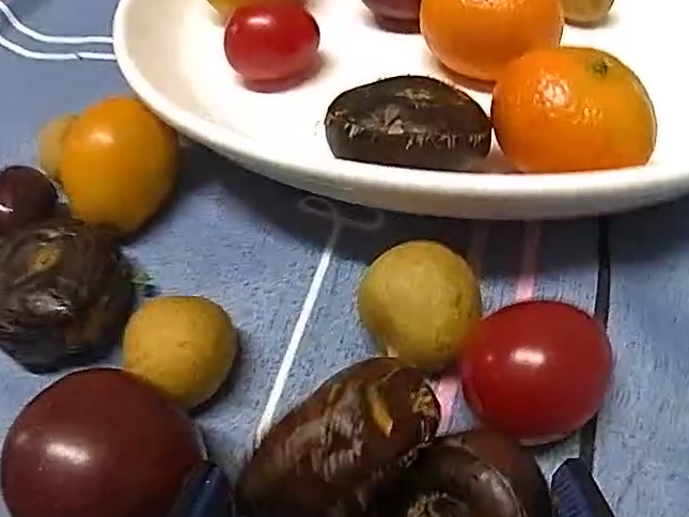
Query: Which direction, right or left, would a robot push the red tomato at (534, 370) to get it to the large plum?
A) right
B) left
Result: B
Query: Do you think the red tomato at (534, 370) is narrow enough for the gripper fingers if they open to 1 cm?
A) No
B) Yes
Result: A
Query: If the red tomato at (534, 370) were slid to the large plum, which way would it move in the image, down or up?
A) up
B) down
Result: B
